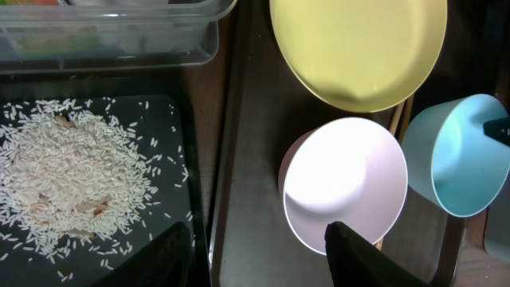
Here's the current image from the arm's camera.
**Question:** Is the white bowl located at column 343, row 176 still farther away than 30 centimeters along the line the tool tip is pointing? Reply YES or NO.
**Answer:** NO.

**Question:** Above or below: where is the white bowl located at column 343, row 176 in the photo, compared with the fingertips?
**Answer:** Above.

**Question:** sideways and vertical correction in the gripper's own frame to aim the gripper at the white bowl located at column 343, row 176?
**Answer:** Right: 9.0 centimeters, down: 7.7 centimeters.

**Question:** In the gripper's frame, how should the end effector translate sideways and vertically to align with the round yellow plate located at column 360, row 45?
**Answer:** Right: 10.4 centimeters, up: 4.8 centimeters.

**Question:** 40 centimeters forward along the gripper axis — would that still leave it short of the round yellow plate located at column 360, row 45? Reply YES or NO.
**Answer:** NO.

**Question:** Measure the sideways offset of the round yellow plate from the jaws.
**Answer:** Right: 10.4 centimeters.

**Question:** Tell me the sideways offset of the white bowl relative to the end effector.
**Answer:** Right: 9.0 centimeters.

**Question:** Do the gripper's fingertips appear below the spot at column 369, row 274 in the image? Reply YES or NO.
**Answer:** NO.

